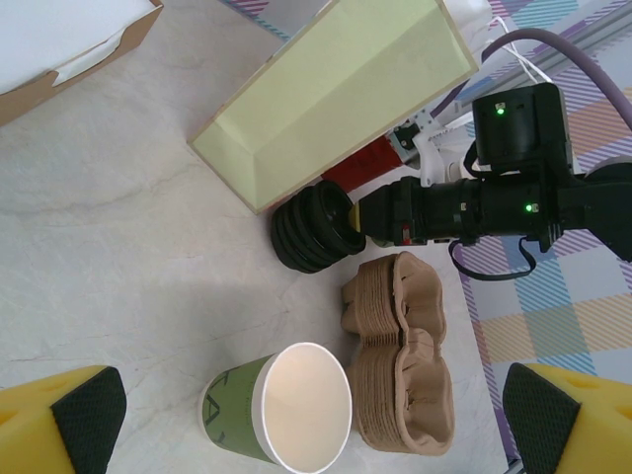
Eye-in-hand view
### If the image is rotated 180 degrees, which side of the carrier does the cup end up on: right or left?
right

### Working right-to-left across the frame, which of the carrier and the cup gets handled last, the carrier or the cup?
the cup

